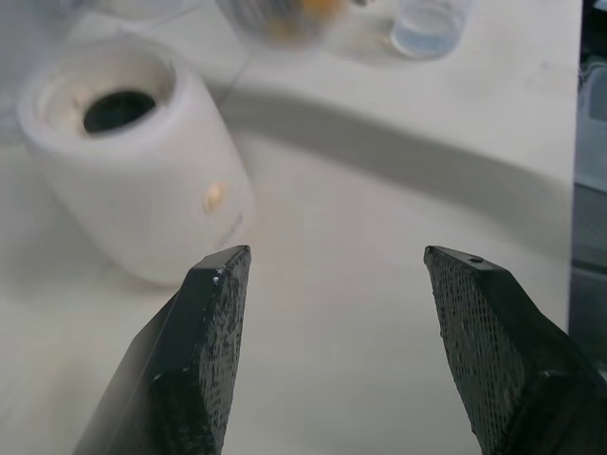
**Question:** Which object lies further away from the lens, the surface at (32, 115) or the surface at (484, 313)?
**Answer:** surface at (32, 115)

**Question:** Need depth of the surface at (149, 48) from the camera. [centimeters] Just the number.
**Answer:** 23.8

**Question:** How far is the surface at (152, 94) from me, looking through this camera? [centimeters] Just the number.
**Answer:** 24.1

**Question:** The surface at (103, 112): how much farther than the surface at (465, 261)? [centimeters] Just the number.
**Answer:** 15.4

